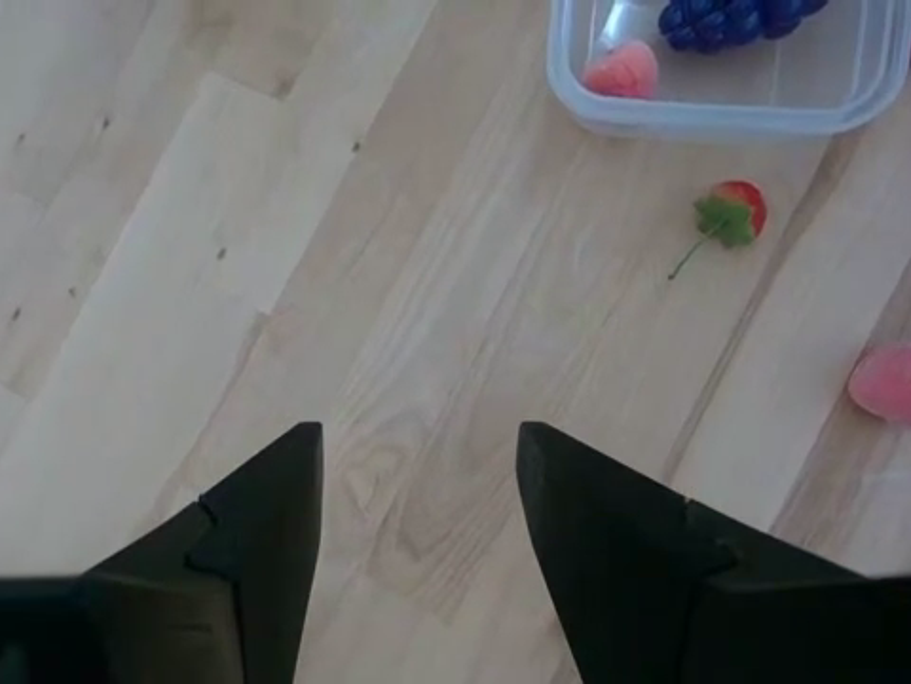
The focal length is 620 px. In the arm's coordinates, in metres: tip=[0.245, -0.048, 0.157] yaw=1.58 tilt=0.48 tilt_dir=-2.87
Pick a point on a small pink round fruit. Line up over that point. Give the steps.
Small pink round fruit: pixel (902, 380)
Where the gripper would land: (444, 433)
Gap right in the picture ≈ 0.172 m
Gap up in the picture ≈ 0.019 m
Picture right, in the arm's axes = (cos(yaw), sin(yaw)) = (cos(1.58), sin(1.58)) = (-0.009, 1.000)
Picture up, in the arm's axes = (-sin(yaw), cos(yaw)) = (-1.000, -0.009)
Move = gap right * picture right + gap up * picture up = 0.172 * (-0.009, 1.000) + 0.019 * (-1.000, -0.009) = (-0.021, 0.172) m
Goal = tip + move = (0.245, -0.048) + (-0.021, 0.172) = (0.224, 0.124) m
Length of the move = sqrt((-0.021)^2 + 0.172^2) = 0.173 m
Already lined up (within 0.02 m)? 0.173 >= 0.02, so no
